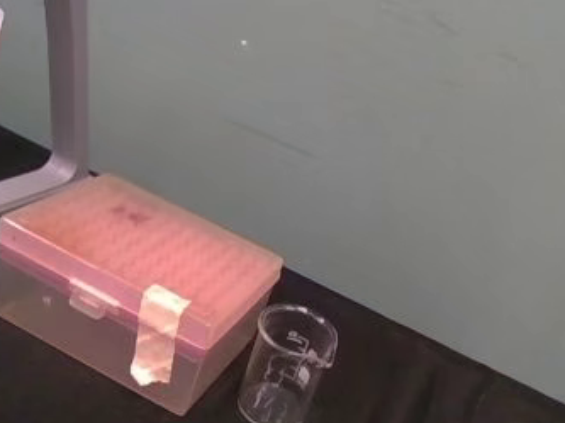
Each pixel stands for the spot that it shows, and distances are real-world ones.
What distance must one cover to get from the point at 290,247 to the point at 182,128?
0.606 ft

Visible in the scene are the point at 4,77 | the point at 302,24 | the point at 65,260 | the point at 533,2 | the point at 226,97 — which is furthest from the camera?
the point at 4,77

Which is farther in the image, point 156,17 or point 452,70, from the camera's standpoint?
point 156,17

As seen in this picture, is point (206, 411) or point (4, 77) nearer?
point (206, 411)

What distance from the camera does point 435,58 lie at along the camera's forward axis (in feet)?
2.10

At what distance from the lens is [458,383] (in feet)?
1.28

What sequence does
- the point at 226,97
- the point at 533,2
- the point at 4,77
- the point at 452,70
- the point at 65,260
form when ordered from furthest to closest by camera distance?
the point at 4,77 > the point at 226,97 > the point at 452,70 > the point at 533,2 > the point at 65,260

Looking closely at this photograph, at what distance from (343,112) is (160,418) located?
0.45 metres

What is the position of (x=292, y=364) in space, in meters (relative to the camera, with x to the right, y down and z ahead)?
(0.005, 0.069, 0.302)

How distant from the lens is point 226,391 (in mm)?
334

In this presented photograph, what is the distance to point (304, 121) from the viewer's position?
0.72 meters

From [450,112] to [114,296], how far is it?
0.45 meters

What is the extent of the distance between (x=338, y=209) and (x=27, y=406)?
478 millimetres

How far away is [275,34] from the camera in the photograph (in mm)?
698

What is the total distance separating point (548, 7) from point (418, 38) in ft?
0.40

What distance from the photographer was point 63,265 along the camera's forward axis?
307 millimetres

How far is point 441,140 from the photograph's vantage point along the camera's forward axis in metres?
0.66

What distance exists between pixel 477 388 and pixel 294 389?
14.0 cm

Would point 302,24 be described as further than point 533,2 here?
Yes

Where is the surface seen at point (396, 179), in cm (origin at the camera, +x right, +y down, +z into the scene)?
(12.0, -3.4, 69.5)

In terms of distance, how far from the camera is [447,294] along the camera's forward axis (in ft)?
2.34

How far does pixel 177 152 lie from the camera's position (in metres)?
0.79

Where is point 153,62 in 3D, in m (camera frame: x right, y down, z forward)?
(-0.144, -0.168, 0.766)
